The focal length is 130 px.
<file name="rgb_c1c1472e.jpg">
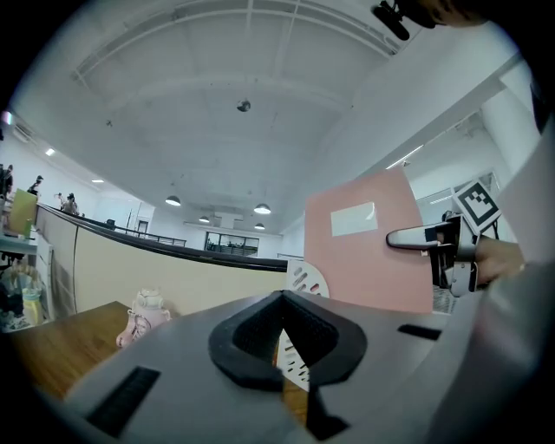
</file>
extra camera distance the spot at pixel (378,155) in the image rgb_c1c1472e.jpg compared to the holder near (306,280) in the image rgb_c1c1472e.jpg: 0.95 metres
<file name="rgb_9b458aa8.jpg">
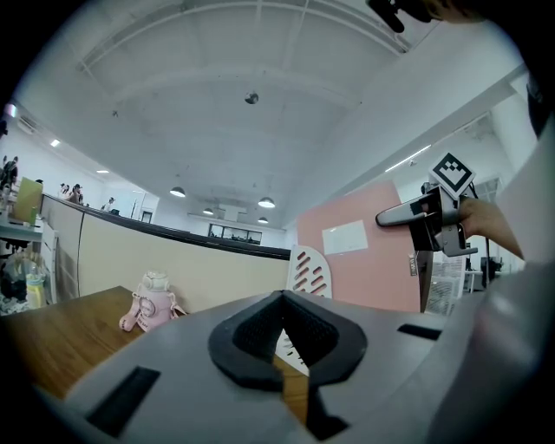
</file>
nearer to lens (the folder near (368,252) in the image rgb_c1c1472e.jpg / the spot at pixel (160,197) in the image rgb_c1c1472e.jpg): the folder near (368,252) in the image rgb_c1c1472e.jpg
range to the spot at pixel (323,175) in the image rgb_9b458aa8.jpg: 2.76 metres
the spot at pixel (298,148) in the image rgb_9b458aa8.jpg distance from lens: 2.96 metres
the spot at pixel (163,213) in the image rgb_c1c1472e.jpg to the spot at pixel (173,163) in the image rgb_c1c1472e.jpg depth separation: 1.59 metres
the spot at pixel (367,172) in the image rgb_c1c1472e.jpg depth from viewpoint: 1.43 metres
